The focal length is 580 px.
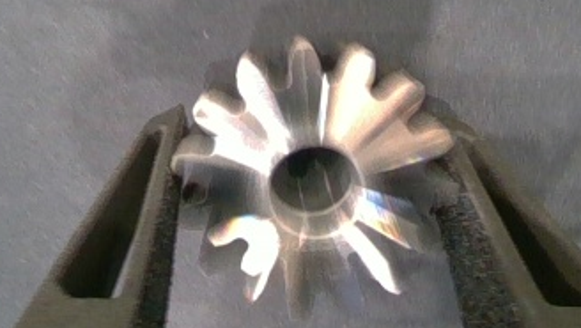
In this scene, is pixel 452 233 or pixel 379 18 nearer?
pixel 452 233

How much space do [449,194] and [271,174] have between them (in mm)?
33

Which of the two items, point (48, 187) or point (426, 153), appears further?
point (48, 187)

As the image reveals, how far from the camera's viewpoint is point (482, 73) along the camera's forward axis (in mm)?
135

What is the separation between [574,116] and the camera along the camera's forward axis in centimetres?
14.1

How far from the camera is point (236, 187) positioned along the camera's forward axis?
112 mm

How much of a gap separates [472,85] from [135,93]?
3.11 inches

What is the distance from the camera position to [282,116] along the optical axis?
11.1 cm

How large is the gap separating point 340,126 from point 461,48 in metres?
0.04

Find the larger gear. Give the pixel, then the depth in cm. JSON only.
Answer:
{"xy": [314, 176], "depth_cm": 11.6}

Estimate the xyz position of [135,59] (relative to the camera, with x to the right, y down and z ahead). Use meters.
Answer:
(-0.036, -0.024, 0.130)

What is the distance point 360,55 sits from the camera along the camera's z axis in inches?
4.42

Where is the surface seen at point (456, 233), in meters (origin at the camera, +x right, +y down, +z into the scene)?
(0.029, 0.012, 0.103)

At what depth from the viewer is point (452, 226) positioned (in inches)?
4.11

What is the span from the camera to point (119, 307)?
7.3 cm

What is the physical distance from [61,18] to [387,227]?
0.09 m

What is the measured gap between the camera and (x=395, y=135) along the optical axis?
0.11 meters

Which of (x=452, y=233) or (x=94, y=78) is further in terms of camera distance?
(x=94, y=78)
